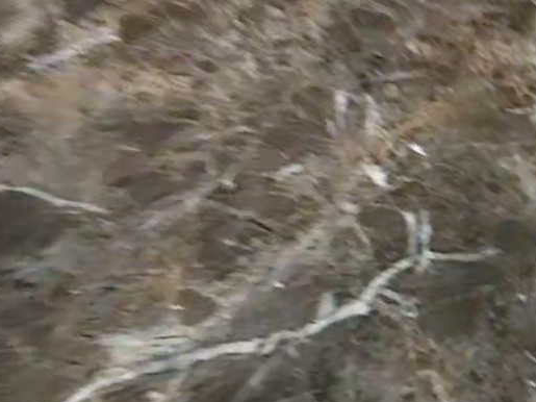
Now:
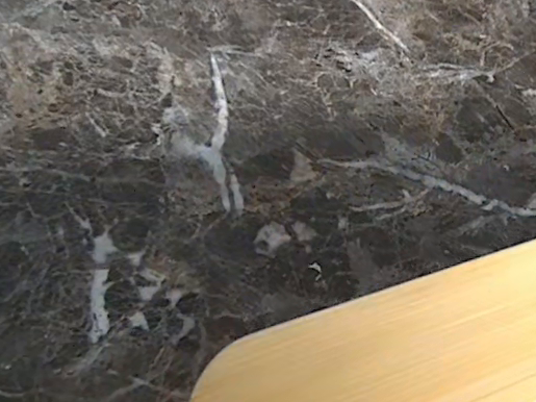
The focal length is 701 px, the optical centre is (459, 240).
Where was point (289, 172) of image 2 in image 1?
out of view
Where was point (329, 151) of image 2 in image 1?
out of view
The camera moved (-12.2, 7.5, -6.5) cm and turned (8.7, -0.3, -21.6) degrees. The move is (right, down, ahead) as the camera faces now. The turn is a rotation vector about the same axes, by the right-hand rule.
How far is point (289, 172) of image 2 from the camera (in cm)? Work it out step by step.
Same point in image 1: out of view, so can't triangulate
Estimated depth ≈ 32.0 cm
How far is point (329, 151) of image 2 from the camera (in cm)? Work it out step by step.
Same point in image 1: out of view, so can't triangulate
Estimated depth ≈ 33.4 cm
